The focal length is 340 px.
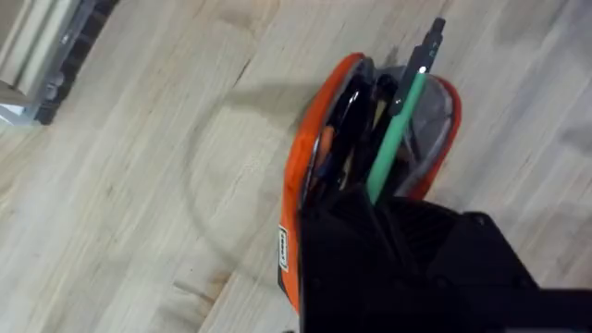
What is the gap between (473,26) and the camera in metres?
0.309

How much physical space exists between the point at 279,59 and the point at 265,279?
21.5 cm

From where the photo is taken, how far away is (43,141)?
335mm

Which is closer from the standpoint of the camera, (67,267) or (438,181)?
(438,181)

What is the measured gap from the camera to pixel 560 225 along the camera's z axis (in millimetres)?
320

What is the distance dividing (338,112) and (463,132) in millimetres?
140

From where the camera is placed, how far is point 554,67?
1.014 ft

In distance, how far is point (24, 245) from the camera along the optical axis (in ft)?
1.129

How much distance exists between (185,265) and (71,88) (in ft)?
0.678

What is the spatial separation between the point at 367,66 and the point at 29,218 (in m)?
0.358

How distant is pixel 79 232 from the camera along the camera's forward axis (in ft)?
1.116

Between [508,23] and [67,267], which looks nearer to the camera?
[508,23]

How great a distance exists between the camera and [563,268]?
0.323m

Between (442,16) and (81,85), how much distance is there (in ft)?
1.147

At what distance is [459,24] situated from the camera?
31.0cm

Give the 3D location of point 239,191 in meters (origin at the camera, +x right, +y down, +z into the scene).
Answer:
(-0.053, 0.022, 0.330)

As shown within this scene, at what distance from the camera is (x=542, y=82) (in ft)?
1.019

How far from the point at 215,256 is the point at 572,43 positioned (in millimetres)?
390

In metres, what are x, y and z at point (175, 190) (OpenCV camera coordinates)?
(-0.116, 0.020, 0.333)

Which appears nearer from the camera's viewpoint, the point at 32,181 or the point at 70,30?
the point at 70,30

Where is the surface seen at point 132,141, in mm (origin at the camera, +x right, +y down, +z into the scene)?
(-158, -27, 331)
